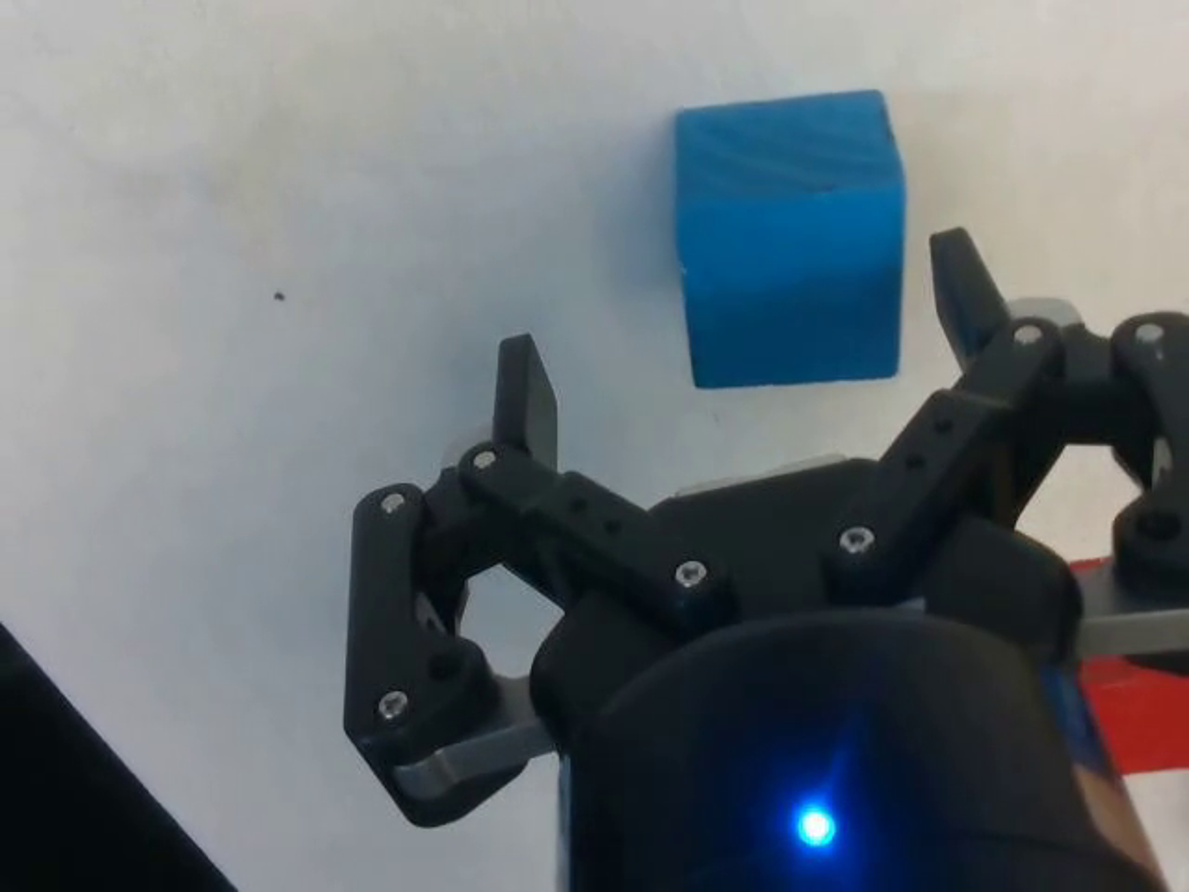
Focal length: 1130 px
How wide is the blue cube seen at (790, 238) from the gripper's point of view (inches)? -> 1.9in.
Need to know how long the blue cube seen at (790, 238) is before moving on. Answer in inches. -> 2.7in.
Give me the depth of the blue cube seen at (790, 238). Answer in inches. -> 9.5in.
